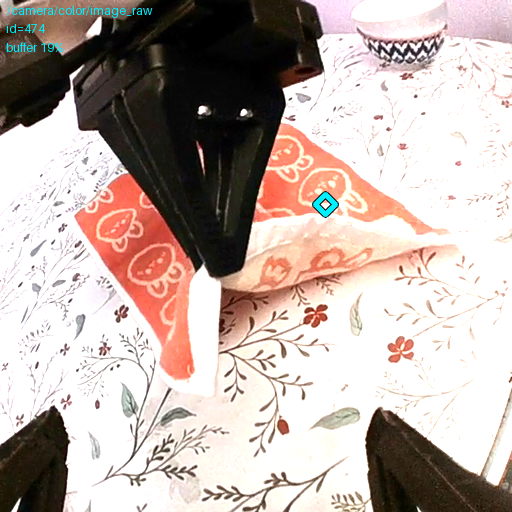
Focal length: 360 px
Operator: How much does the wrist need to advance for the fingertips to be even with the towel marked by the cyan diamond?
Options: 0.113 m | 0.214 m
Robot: 0.214 m
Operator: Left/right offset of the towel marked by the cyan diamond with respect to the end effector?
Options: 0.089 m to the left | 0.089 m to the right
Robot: 0.089 m to the right
